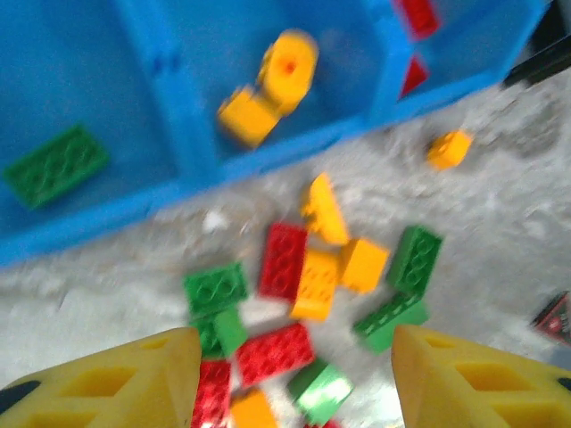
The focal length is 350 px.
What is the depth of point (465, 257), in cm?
37.0
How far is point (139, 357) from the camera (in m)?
0.072
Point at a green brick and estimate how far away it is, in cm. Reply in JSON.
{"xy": [55, 165], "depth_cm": 25.4}
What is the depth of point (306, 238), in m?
0.299
